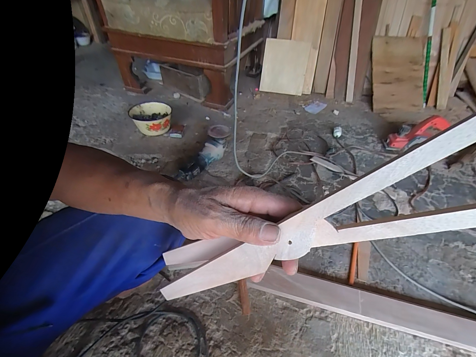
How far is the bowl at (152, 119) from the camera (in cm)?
104.1
